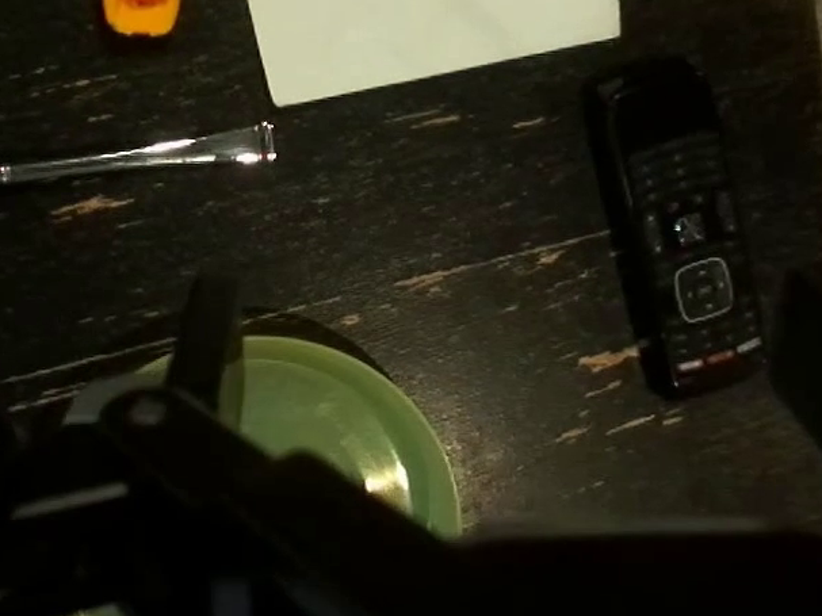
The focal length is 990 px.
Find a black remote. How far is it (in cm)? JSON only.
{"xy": [681, 260], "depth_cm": 44.0}
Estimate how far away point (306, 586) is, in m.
0.084
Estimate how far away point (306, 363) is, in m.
0.427
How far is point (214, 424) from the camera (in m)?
0.113
